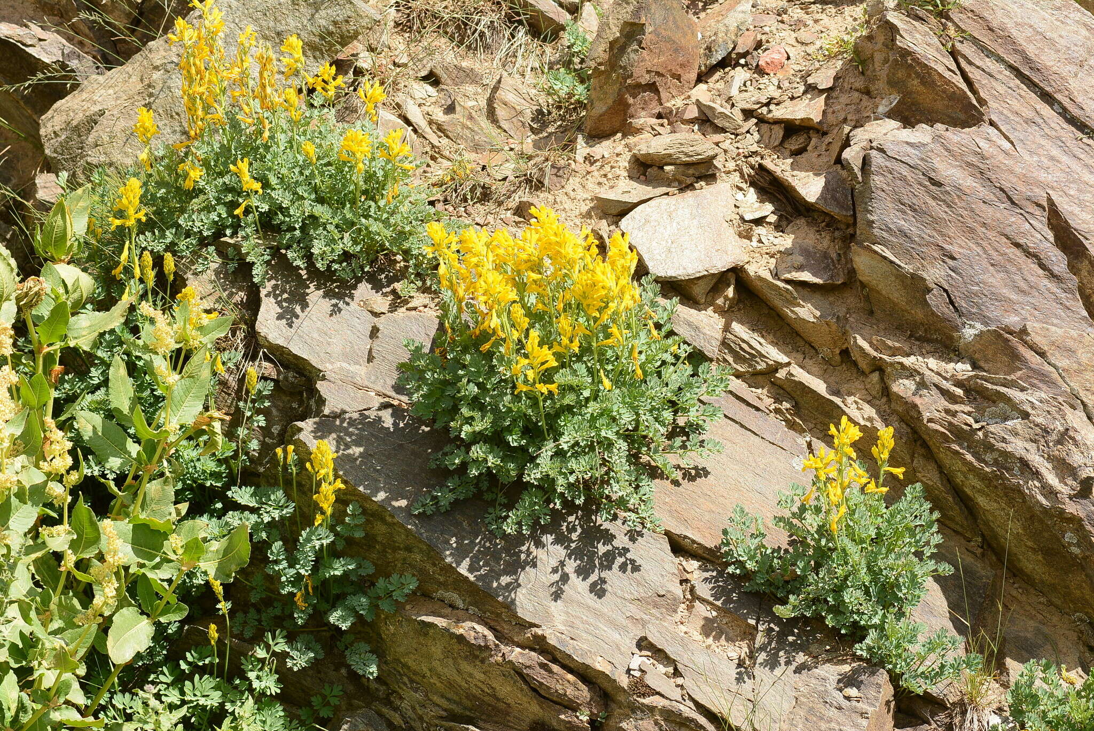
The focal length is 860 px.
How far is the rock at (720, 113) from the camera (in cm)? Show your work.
Edge pixels: (696, 100), (739, 129)
Actual size ≈ 33.0 cm
Size in the image = √((739 - 696)² + (129 - 100)²) = 52 px
Depth = focal length × actual size / size in the image = 860 × 33.0 / 52 = 545.8 cm
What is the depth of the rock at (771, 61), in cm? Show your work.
Edge pixels: (760, 70), (785, 49)
Actual size ≈ 21.8 cm
Size in the image = √((785 - 760)² + (70 - 49)²) = 33 px
Depth = focal length × actual size / size in the image = 860 × 21.8 / 33 = 568.1 cm
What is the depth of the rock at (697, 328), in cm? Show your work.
Edge pixels: (671, 320), (723, 336)
Actual size ≈ 29.2 cm
Size in the image = √((723 - 671)² + (336 - 320)²) = 54 px
Depth = focal length × actual size / size in the image = 860 × 29.2 / 54 = 465.0 cm
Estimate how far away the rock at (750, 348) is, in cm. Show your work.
Edge pixels: (732, 321), (789, 364)
Actual size ≈ 39.1 cm
Size in the image = √((789 - 732)² + (364 - 321)²) = 71 px
Depth = focal length × actual size / size in the image = 860 × 39.1 / 71 = 473.6 cm
